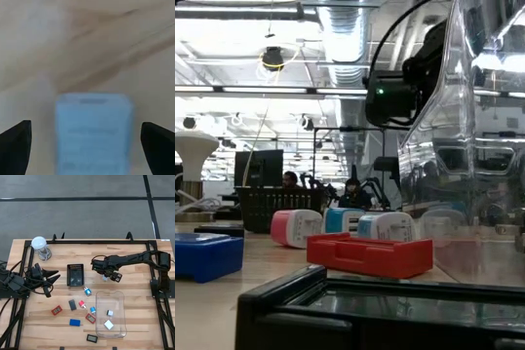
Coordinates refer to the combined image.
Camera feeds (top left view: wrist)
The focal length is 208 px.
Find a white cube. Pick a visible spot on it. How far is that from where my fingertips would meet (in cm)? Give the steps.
Where the fingertips would meet: pixel (88, 129), depth ≈ 10.9 cm
White cube: pixel (94, 142), depth ≈ 9.4 cm
Ahead = object depth - fingertip depth = 9.4 - 10.9 = -1.5 cm
Right of the fingertips ≈ 0.1 cm
Down from the fingertips ≈ 0.3 cm
Straight-line distance = √(ahead² + right² + down²) = √((-1.5)² + 0.1² + 0.3²) = 1.5 cm
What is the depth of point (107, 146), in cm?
9.3
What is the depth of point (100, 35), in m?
0.105
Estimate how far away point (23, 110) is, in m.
0.119
